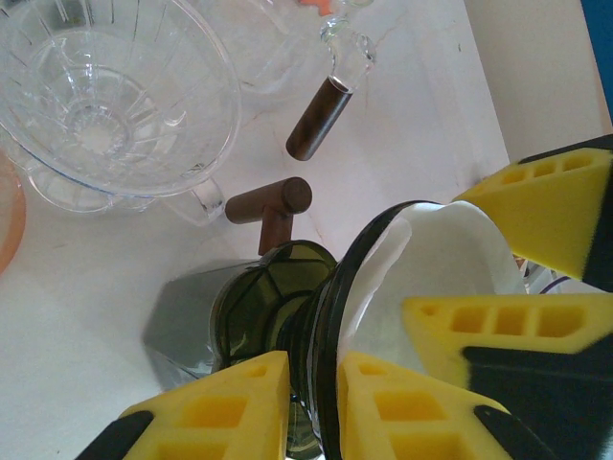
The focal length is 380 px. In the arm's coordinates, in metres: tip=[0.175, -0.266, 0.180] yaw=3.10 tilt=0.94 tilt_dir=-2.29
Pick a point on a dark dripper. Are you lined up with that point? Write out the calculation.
Dark dripper: at (259, 297)
Going straight down, the gripper lands at: (313, 369)
Gap right in the image ≈ 0.026 m (measured parallel to the ground, though from here the point appears left of the landing spot)
Gap up in the image ≈ 0.022 m
Image right, in the arm's axes = (cos(yaw), sin(yaw)) = (cos(3.10), sin(3.10)) = (-0.999, 0.042)
Image up, in the arm's axes = (-sin(yaw), cos(yaw)) = (-0.042, -0.999)
Move = gap right × image right + gap up × image up = 0.026 × (-0.999, 0.042) + 0.022 × (-0.042, -0.999) = (-0.027, -0.021) m
New position = tip + move = (0.175, -0.266) + (-0.027, -0.021) = (0.148, -0.287) m
Length of the move = √((-0.027)² + (-0.021)²) = 0.034 m
Lined up (within 0.02 m)? 0.034 ≥ 0.02, so no
